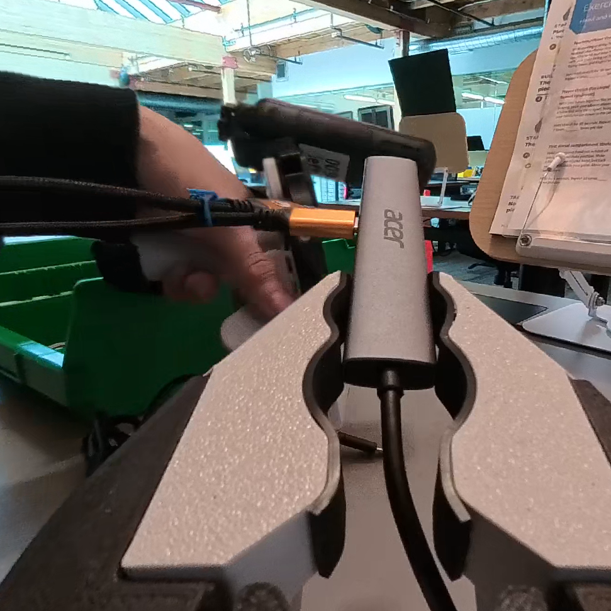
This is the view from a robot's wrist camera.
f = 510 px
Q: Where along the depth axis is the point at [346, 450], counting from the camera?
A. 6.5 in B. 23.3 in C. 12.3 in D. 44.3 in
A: C
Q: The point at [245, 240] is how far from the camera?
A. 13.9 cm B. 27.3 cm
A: B
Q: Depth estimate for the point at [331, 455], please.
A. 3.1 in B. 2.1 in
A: A
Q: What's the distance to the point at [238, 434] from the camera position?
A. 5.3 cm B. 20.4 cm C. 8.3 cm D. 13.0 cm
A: C
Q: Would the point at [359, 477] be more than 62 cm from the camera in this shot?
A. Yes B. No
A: B
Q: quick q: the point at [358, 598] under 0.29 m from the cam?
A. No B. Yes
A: B
